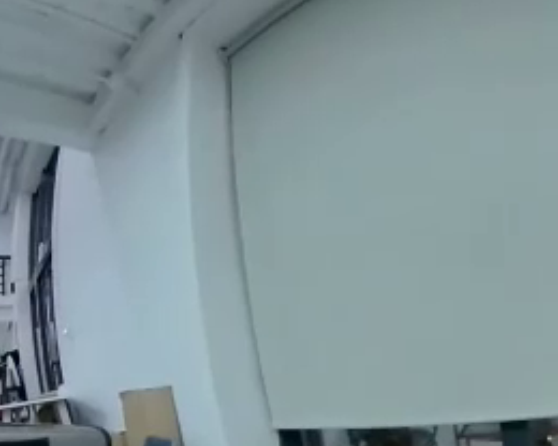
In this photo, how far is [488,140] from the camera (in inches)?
32.66

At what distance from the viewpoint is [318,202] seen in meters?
1.180

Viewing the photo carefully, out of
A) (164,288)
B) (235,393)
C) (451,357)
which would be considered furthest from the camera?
(164,288)

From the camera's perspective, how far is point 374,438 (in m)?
1.394

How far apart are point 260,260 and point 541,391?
3.539ft

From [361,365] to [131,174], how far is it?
61.60 inches

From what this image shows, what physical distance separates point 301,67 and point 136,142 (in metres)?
0.994

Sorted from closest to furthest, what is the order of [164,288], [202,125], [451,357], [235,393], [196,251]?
[451,357]
[235,393]
[196,251]
[164,288]
[202,125]

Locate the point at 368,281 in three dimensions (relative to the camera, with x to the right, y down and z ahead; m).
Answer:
(0.271, 0.175, 0.978)

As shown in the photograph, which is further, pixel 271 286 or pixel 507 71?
pixel 271 286

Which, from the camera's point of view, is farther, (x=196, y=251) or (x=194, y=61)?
(x=194, y=61)

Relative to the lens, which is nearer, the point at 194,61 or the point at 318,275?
the point at 318,275

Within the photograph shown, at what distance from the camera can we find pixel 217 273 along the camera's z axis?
51.49 inches

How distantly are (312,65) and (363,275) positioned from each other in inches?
35.60

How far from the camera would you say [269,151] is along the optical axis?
141.8 cm

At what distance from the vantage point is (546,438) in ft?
2.446

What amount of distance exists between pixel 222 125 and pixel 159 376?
116.9 cm

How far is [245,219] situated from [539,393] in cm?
123.8

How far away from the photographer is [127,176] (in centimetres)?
189.6

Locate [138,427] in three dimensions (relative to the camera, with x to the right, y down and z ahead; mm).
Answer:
(-797, 981, 1481)

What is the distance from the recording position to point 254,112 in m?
1.551

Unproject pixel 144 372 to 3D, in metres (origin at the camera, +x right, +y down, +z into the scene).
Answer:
(-0.684, 0.666, 1.484)

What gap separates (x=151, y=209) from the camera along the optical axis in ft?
5.239
